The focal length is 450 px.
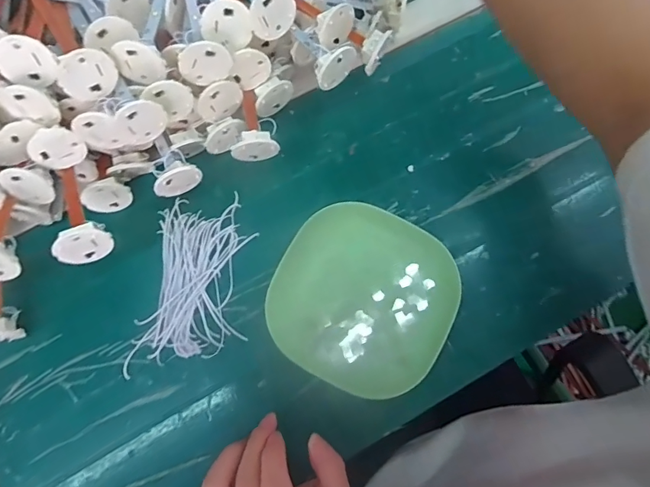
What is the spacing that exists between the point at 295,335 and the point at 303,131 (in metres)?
0.189

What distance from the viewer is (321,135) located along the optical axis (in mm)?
421

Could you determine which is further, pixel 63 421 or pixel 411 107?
pixel 411 107

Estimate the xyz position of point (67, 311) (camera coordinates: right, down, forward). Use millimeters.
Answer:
(-222, 58, 386)

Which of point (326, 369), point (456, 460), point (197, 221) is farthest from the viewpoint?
point (456, 460)

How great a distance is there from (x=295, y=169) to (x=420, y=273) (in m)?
0.146

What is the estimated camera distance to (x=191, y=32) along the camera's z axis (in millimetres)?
343

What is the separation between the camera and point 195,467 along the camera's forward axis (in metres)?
0.356

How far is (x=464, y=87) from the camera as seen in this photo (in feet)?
1.426

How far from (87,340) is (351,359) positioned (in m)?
0.228

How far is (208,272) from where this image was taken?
38.6 centimetres

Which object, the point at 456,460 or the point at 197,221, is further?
the point at 456,460

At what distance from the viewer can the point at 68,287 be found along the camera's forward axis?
0.387 m

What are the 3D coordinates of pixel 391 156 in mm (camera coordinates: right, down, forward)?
(62, -81, 418)

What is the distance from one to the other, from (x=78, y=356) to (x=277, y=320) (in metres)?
0.176

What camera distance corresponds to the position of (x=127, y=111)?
12.39 inches

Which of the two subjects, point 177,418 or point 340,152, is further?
point 340,152

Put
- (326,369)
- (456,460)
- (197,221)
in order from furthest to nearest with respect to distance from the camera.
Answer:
(456,460), (197,221), (326,369)

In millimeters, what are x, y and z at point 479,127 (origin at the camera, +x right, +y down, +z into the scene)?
(148, -111, 428)

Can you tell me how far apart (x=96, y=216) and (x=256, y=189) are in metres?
0.140

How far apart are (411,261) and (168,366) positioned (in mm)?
225

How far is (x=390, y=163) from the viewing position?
16.40 inches

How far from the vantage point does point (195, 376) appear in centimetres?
37.4
